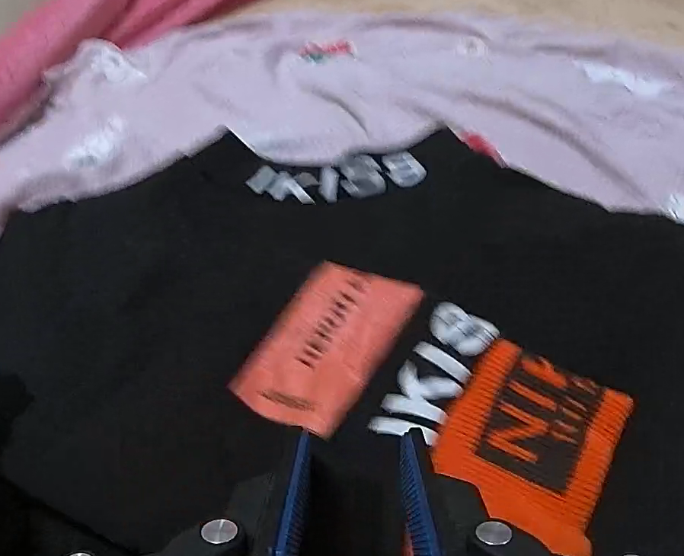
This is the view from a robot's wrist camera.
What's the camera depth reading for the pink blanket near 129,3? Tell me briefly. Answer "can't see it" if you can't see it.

The depth is 700 millimeters.

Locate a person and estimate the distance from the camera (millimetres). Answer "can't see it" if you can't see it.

can't see it

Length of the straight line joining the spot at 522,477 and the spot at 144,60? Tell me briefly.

It comes to 649 millimeters.

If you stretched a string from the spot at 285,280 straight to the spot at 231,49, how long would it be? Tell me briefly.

389 millimeters

